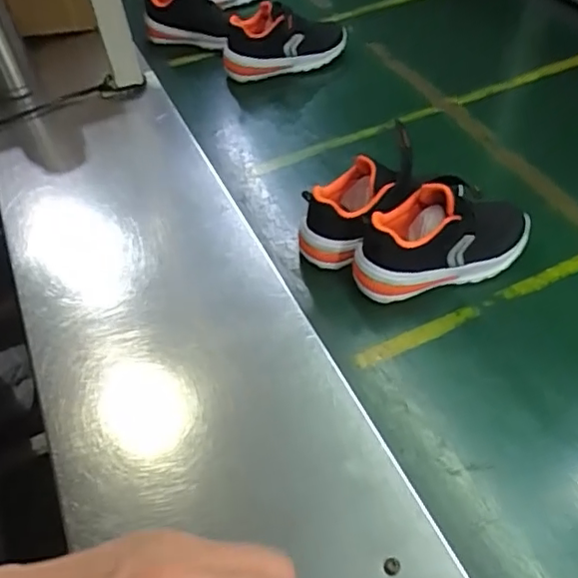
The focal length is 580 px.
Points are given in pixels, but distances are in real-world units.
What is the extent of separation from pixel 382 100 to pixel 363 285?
381mm

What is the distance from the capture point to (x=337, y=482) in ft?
1.638

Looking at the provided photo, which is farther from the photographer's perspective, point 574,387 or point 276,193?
point 276,193

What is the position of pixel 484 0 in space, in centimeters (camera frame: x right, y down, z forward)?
(40.2, -59.3, 115.9)

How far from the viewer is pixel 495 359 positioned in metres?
0.583

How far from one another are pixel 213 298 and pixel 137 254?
0.600ft

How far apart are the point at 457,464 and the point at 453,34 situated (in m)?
0.962

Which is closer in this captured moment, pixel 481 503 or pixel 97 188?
pixel 481 503

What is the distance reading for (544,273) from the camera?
0.657 m

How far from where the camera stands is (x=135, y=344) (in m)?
0.601

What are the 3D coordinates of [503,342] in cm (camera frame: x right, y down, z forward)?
(21.9, 5.5, 59.0)

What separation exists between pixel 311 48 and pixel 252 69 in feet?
0.374

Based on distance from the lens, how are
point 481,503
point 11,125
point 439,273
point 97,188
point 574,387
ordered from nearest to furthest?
1. point 481,503
2. point 574,387
3. point 439,273
4. point 97,188
5. point 11,125

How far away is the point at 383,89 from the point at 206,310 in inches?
18.56

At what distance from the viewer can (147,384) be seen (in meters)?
0.583

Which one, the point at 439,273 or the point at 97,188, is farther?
the point at 97,188

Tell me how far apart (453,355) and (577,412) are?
128 mm

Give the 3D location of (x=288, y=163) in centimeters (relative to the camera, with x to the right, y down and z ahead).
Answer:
(-0.1, -18.0, 82.9)

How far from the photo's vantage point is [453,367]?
0.580m

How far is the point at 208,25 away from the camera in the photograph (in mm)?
946

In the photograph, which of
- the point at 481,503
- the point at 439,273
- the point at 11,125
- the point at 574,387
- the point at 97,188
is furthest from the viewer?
the point at 11,125

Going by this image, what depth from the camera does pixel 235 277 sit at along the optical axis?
0.656m

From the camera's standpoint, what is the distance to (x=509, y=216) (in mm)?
662
